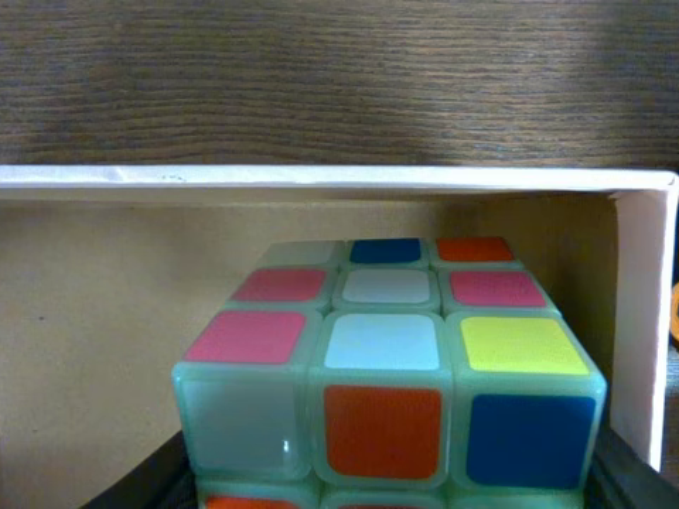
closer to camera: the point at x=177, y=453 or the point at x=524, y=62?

the point at x=177, y=453

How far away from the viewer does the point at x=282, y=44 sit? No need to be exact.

6 in

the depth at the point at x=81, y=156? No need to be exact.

7 in

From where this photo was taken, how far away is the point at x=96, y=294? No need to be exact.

7 in

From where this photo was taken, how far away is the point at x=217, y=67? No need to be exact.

7 in

